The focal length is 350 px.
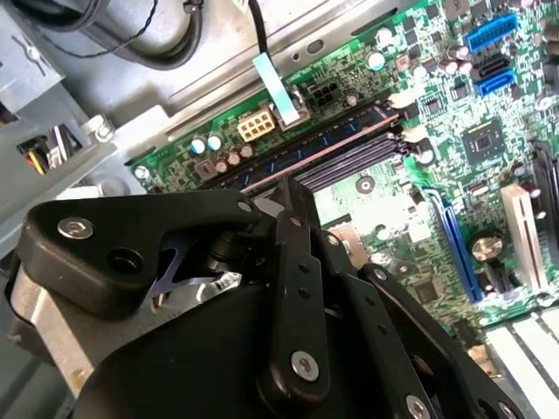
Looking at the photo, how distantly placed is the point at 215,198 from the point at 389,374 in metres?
0.068

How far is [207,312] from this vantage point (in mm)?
73

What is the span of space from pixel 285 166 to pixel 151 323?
0.118m

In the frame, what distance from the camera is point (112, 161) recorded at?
0.221 metres

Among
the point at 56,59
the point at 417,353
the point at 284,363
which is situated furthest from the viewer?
the point at 56,59

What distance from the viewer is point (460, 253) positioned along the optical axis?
0.759 feet

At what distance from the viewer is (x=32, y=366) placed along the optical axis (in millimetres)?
209

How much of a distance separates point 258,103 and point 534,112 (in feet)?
0.512

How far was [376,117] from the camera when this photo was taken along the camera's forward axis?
17.0 cm

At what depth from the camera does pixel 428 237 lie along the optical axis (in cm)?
23.6

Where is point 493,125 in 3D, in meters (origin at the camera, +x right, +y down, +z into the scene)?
(0.124, -0.048, 0.197)

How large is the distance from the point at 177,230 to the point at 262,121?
0.371 feet

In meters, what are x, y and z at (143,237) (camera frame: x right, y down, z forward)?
(-0.030, 0.006, 0.077)

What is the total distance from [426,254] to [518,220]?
2.34 inches

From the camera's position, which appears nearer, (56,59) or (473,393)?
(473,393)

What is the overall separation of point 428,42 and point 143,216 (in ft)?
0.556

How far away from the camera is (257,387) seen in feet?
0.203

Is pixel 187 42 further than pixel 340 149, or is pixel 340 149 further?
pixel 340 149

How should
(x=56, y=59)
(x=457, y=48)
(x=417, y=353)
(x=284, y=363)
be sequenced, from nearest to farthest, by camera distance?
(x=284, y=363)
(x=417, y=353)
(x=457, y=48)
(x=56, y=59)

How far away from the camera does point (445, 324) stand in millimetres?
277

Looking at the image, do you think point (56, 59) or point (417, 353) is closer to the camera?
point (417, 353)

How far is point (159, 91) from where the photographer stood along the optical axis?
204 mm

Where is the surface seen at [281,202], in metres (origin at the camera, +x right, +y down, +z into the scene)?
(0.001, -0.003, 0.142)
